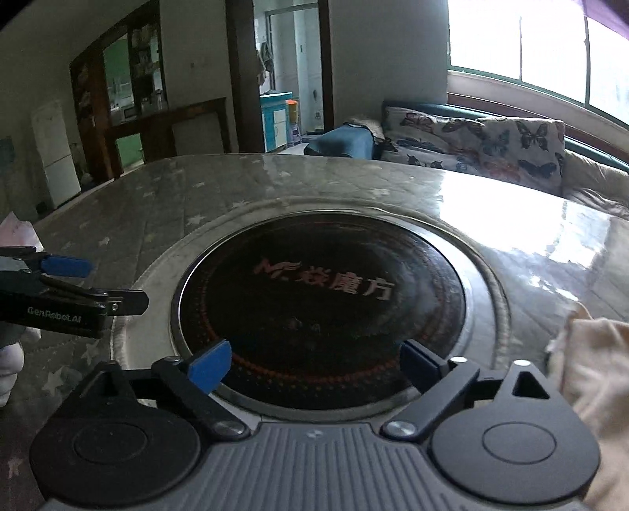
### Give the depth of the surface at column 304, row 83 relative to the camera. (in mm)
3612 millimeters

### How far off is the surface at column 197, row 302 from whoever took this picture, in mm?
213 millimeters

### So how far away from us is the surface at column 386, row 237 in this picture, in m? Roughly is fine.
0.27 meters

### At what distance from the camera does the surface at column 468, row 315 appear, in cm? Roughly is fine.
19 centimeters

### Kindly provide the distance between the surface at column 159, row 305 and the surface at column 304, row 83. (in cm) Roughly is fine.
439 centimeters

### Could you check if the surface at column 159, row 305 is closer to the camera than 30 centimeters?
Yes

